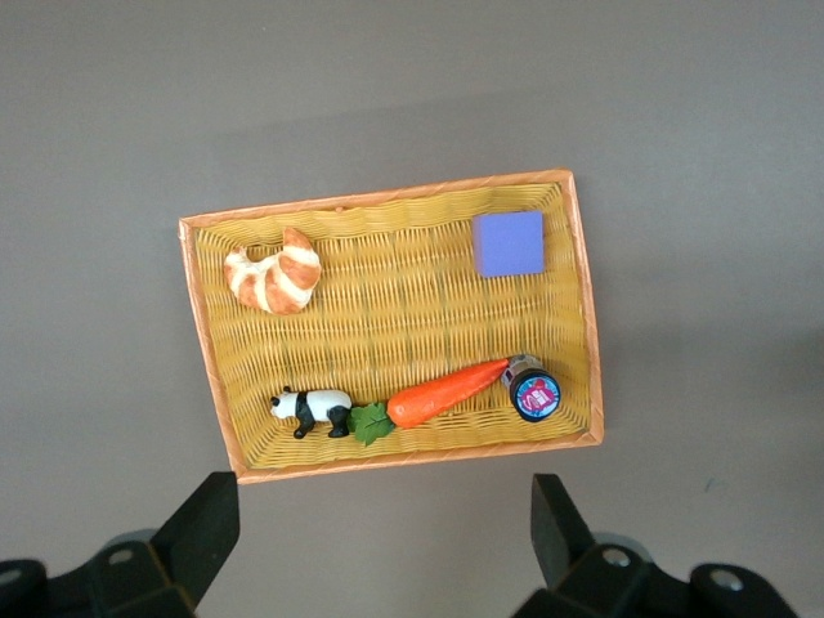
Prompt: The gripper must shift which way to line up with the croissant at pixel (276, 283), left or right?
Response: Left.

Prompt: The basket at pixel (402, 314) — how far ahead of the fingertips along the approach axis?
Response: About 40.1 cm.

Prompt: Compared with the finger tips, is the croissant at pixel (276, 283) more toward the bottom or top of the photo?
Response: Top.

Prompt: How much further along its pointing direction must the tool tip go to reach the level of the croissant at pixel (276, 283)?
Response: About 35.4 cm.

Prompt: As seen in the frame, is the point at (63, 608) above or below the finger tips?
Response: Below.

